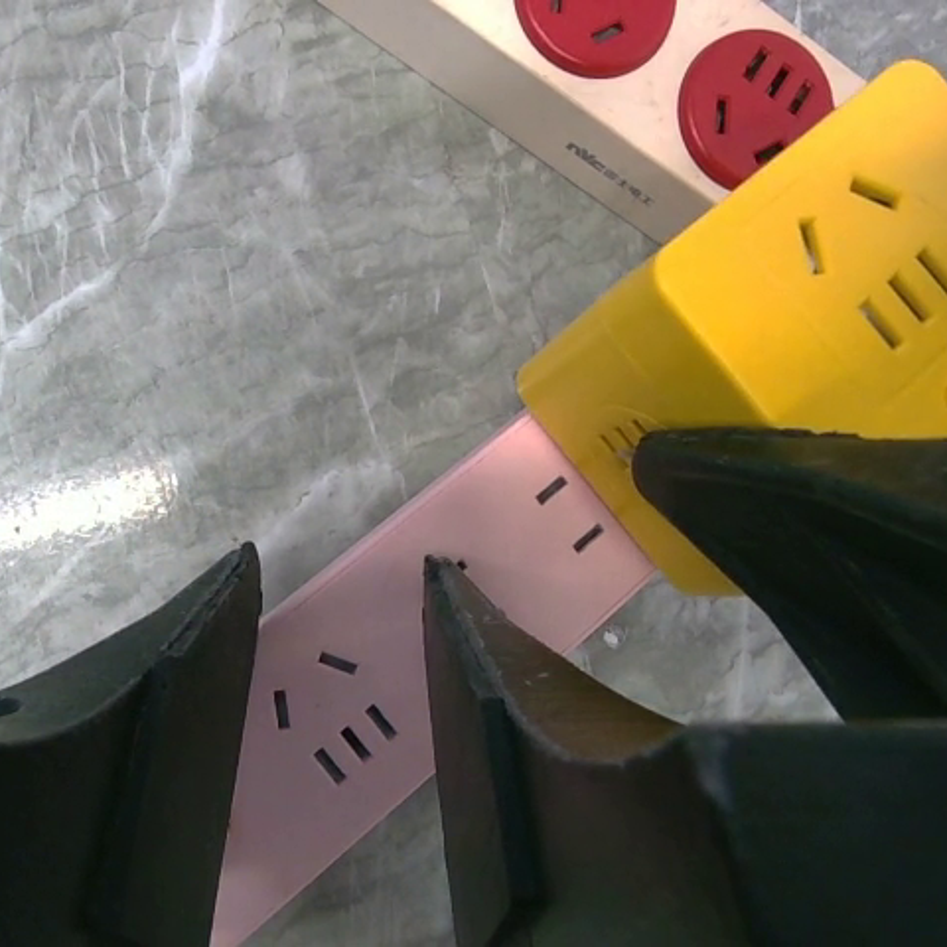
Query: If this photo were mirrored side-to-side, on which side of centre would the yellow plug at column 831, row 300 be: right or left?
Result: left
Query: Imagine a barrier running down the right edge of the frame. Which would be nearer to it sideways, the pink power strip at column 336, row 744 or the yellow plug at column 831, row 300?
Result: the yellow plug
